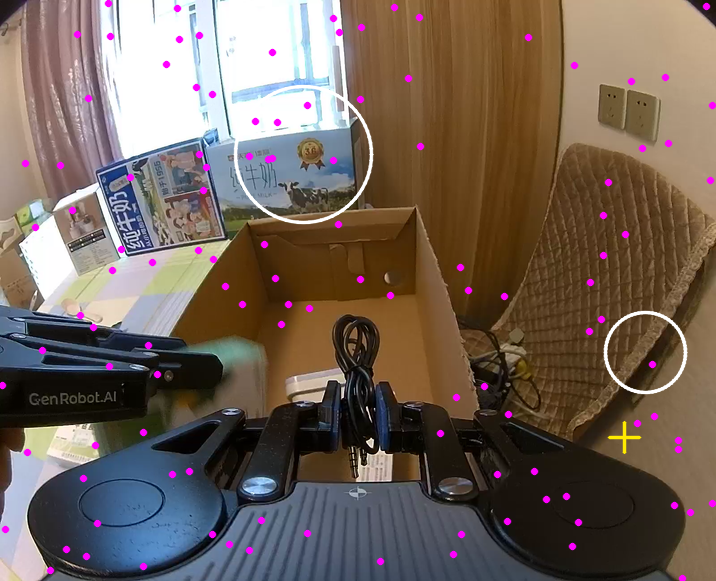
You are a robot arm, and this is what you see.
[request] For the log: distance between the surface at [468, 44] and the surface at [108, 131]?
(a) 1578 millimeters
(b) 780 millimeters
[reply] (a)
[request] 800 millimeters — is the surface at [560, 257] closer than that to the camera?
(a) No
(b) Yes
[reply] (b)
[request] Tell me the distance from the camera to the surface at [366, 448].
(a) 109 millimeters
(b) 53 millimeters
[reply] (a)
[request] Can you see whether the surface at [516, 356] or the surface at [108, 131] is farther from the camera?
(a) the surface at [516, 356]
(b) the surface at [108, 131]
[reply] (b)
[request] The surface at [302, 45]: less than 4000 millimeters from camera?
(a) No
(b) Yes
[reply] (b)
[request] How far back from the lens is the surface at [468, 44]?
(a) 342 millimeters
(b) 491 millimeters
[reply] (b)
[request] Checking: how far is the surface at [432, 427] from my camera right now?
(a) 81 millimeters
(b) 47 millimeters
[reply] (a)
